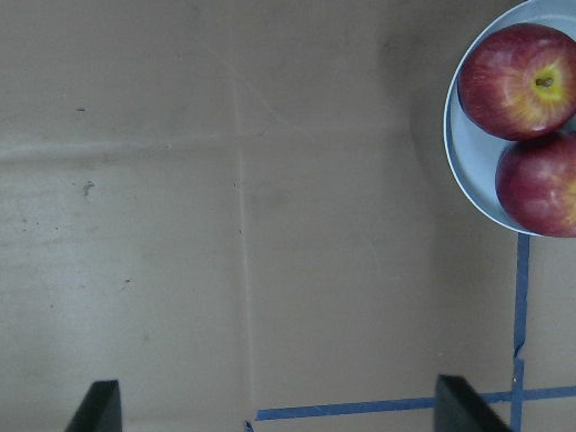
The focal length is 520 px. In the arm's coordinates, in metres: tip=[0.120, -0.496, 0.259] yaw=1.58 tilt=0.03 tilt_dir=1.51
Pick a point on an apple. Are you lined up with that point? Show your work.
Apple: pixel (524, 79)
Spot straight below the gripper: (244, 243)
Error right in the image ≈ 0.181 m
Error up in the image ≈ 0.117 m
Image right, in the arm's axes = (cos(yaw), sin(yaw)) = (cos(1.58), sin(1.58)) = (-0.009, 1.000)
Image up, in the arm's axes = (-sin(yaw), cos(yaw)) = (-1.000, -0.009)
Move = error right * image right + error up * image up = 0.181 * (-0.009, 1.000) + 0.117 * (-1.000, -0.009) = (-0.119, 0.180) m
Target = tip + move = (0.120, -0.496) + (-0.119, 0.180) = (0.001, -0.316) m
Length of the move = sqrt((-0.119)^2 + 0.180^2) = 0.216 m
Lined up (within 0.02 m)? 0.216 >= 0.02, so no
